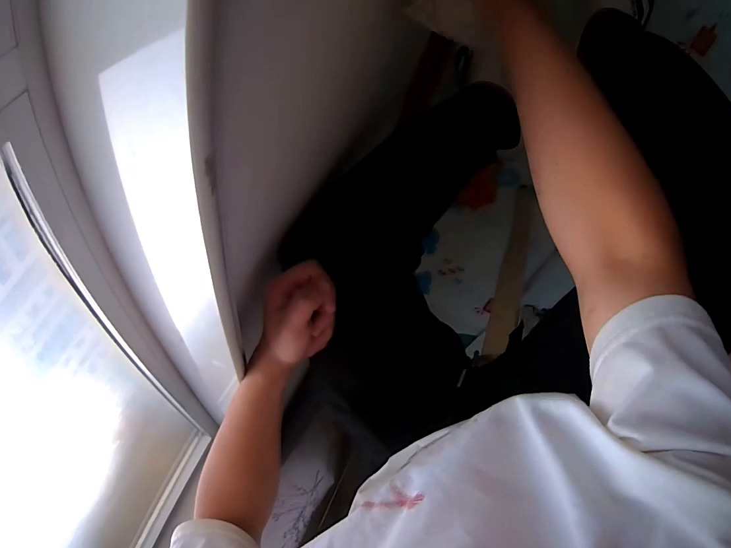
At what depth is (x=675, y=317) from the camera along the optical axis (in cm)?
16.9

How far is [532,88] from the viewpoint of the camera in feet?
0.77

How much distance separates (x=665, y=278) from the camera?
0.19 metres

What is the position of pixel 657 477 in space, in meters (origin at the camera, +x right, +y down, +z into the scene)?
(0.120, 0.094, 0.124)

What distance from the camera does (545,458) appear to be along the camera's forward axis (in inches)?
7.25

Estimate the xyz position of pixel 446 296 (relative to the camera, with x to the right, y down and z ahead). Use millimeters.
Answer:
(225, 63, 1111)

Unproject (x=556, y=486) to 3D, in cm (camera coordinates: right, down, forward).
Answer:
(8.8, 10.8, 16.3)

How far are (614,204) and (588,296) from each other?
6.4cm

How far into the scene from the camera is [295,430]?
1.23 m

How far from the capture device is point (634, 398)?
16.0 centimetres

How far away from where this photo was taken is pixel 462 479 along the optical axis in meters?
0.21

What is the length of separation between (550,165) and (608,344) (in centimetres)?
12.7

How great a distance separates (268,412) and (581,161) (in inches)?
13.70

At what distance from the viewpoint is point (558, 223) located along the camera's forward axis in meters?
0.26

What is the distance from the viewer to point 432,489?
215 mm

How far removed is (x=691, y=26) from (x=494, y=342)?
1.969ft
